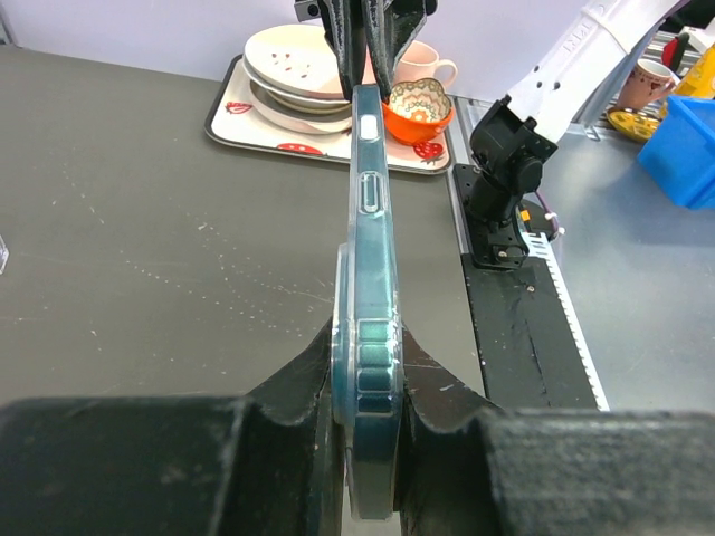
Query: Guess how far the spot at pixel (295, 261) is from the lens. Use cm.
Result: 49 centimetres
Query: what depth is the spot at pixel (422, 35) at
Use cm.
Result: 73 centimetres
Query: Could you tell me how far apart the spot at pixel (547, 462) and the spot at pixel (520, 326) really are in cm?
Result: 48 centimetres
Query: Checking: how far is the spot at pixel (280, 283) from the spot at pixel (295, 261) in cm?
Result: 3 centimetres
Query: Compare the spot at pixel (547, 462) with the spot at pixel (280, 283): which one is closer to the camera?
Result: The spot at pixel (547, 462)
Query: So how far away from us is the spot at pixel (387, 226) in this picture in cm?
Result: 10 centimetres
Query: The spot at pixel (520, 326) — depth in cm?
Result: 48 centimetres
